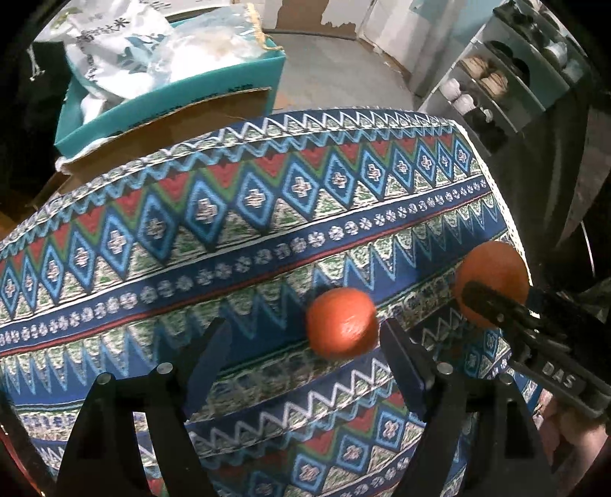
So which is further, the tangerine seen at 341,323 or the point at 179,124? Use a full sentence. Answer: When the tangerine seen at 341,323 and the point at 179,124 are compared by camera distance, the farther is the point at 179,124.
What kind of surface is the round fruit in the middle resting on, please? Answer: A patterned cloth
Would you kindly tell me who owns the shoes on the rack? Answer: I can't tell from the photo.
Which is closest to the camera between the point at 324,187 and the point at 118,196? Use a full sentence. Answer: Of the point at 324,187 and the point at 118,196, the camera is closer to the point at 118,196.
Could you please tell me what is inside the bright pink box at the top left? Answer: The box at the top left is actually teal, and it has plastic bags in it.
